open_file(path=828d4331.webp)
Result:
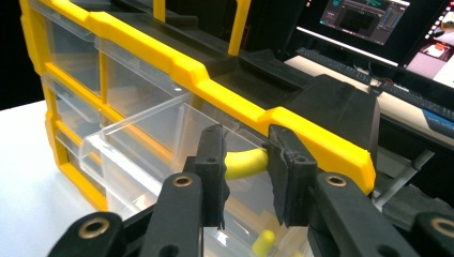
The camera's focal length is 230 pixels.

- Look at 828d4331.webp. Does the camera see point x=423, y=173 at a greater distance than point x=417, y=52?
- Yes
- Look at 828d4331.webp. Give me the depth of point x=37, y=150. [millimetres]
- 445 millimeters
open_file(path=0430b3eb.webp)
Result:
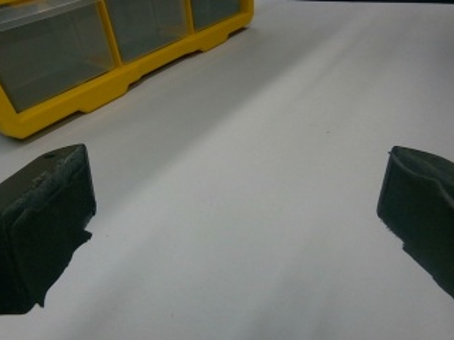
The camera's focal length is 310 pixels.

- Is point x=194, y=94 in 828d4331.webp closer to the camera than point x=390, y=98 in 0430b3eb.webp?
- Yes
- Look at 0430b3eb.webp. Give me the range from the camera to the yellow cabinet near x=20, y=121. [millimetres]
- 258 millimeters
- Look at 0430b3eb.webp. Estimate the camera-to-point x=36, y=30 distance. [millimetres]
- 249 millimeters
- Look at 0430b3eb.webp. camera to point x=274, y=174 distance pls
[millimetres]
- 218 millimeters
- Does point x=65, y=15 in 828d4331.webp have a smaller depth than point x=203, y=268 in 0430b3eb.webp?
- No
